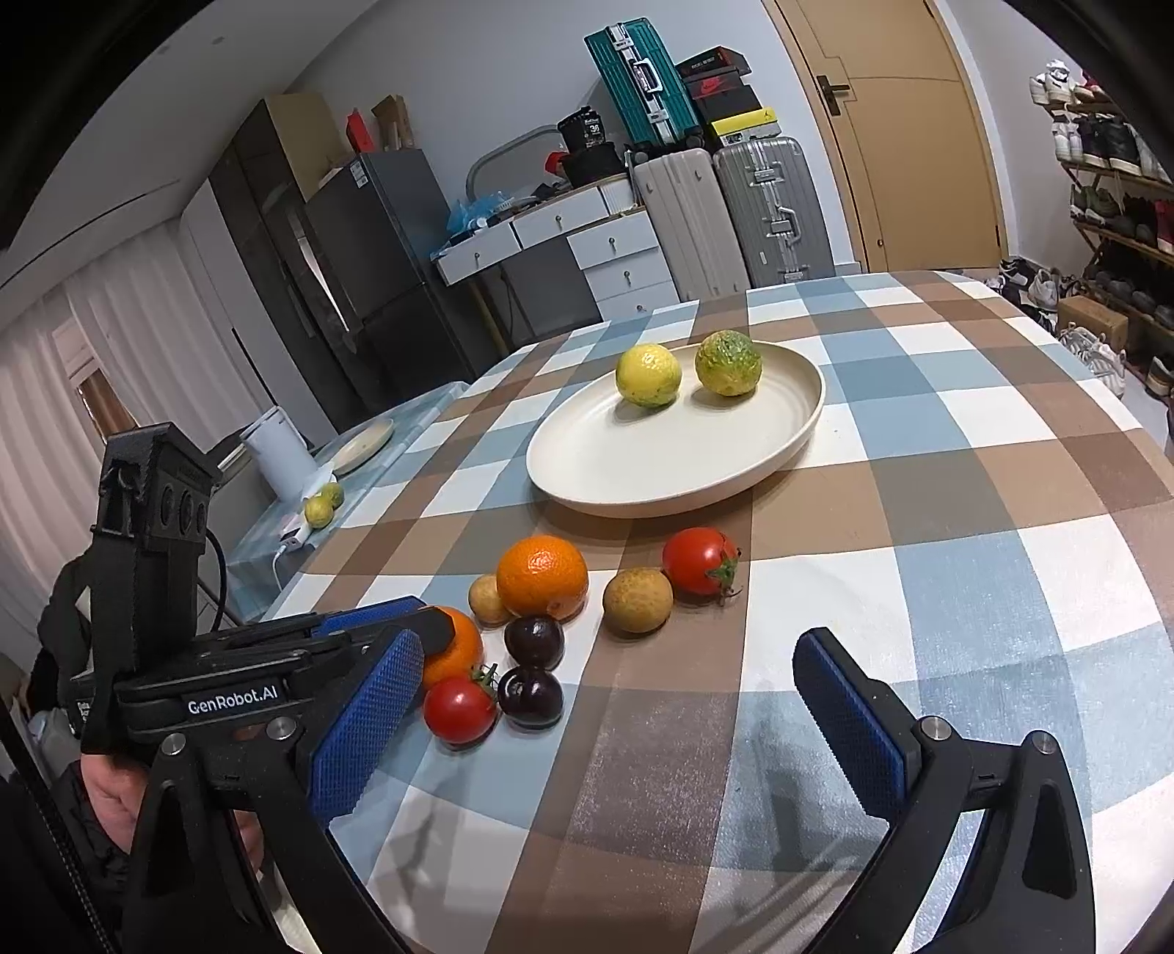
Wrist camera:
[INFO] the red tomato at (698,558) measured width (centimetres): 3.2
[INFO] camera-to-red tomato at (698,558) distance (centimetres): 17.6
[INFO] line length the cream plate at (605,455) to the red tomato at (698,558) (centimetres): 14.8
